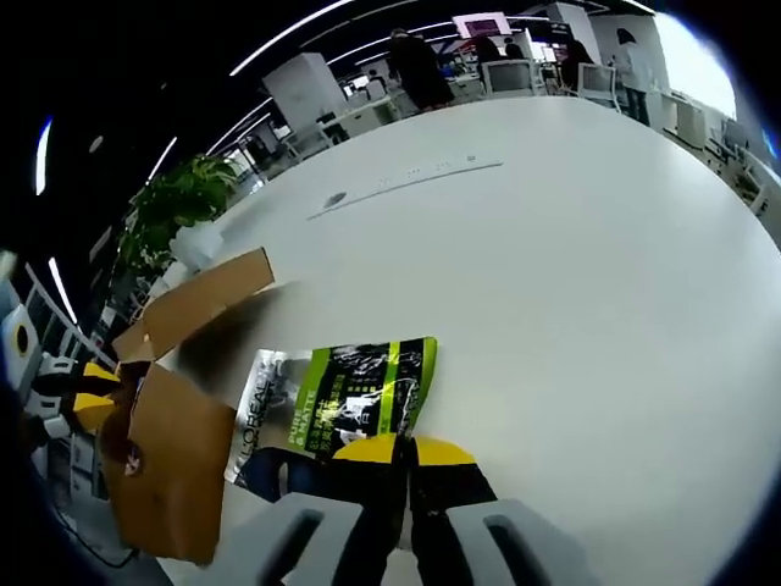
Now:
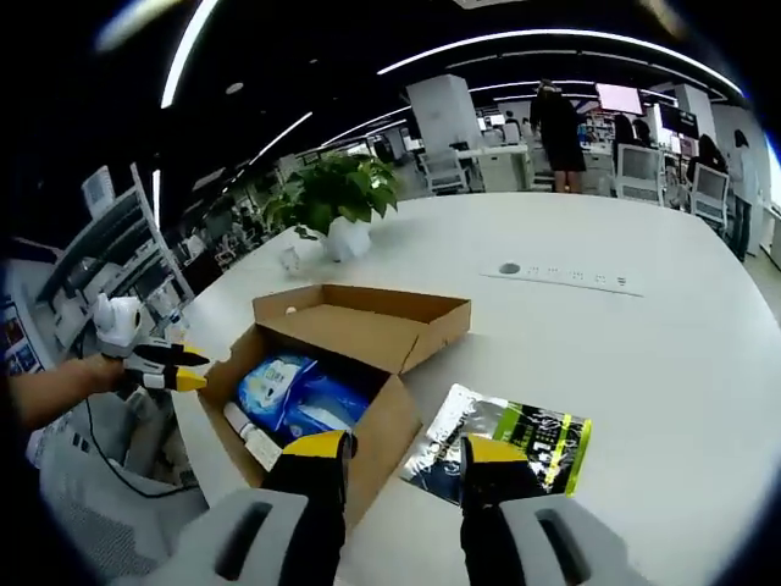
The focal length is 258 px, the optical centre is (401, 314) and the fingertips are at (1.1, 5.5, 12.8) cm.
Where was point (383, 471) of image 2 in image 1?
[211, 479]
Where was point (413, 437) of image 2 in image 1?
[231, 429]
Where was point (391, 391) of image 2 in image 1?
[153, 384]
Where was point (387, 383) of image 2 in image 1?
[144, 377]
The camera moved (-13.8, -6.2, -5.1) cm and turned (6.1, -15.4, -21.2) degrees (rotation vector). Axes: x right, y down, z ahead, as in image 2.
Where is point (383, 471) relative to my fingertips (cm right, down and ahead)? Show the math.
Same point in image 1: (211, 479)
Lens distortion: too large to triangulate
Estimated depth ≈ 21.0 cm
Right of the camera ≈ -1.6 cm
Down from the camera ≈ 14.8 cm
Offset = (right, down, depth) − fingertips = (-1.6, 14.8, 21.0) − (1.1, 5.5, 12.8) = (-2.7, 9.3, 8.2) cm
Between the fingers? no
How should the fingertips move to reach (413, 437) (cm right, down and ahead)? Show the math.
Same point in image 1: (231, 429)
Lens distortion: too large to triangulate
Estimated depth ≈ 24.4 cm
Right of the camera ≈ 1.2 cm
Down from the camera ≈ 12.7 cm
Offset = (right, down, depth) − fingertips = (1.2, 12.7, 24.4) − (1.1, 5.5, 12.8) = (0.1, 7.2, 11.6) cm
Between the fingers? no
